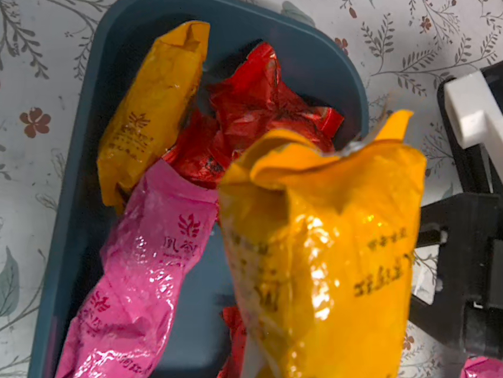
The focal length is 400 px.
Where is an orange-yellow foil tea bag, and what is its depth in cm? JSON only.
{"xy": [144, 124], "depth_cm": 20.8}
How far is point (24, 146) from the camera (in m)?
0.237
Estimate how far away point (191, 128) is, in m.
0.241
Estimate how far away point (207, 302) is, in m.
0.262
